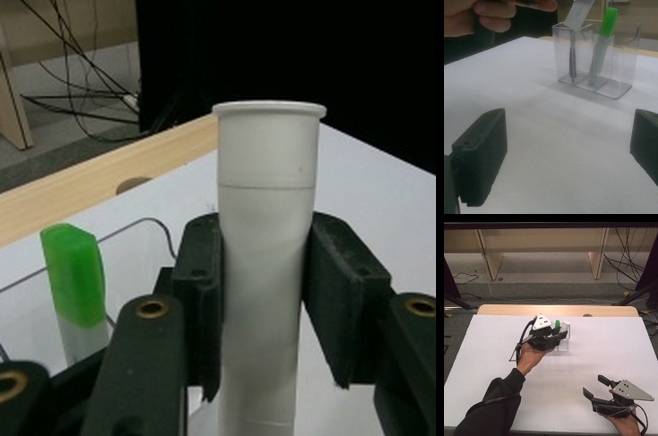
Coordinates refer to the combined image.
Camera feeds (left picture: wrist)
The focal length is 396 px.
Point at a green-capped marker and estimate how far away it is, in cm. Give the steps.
Pixel: (73, 287)
Endpoints: (53, 296), (105, 285)
Span in pixels = √((105 - 53)² + (296 - 285)²) = 53 px
Actual span ≈ 2.2 cm
Distance from the camera = focal length · actual span / span in pixels = 396 · 2.2 / 53 = 16.4 cm
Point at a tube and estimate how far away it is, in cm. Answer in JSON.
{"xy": [264, 264], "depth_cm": 8.9}
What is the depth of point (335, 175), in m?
0.429
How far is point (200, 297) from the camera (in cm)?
7.2
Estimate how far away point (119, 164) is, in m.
0.453
